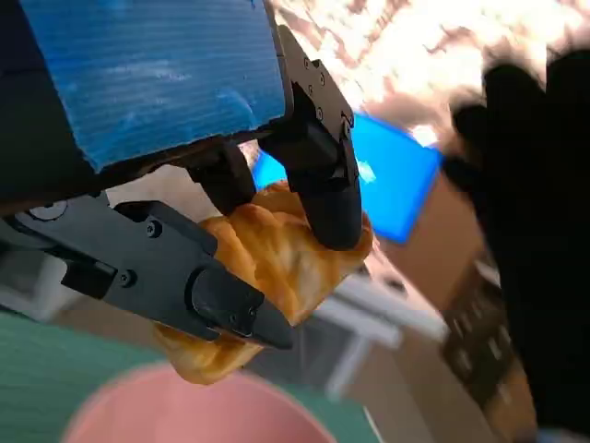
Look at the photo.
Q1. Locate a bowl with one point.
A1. (185, 411)

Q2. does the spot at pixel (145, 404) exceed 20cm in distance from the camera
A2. Yes

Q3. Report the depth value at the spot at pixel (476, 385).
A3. ~299.3cm

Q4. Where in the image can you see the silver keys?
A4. I can't tell, because I don't see any silver keys.

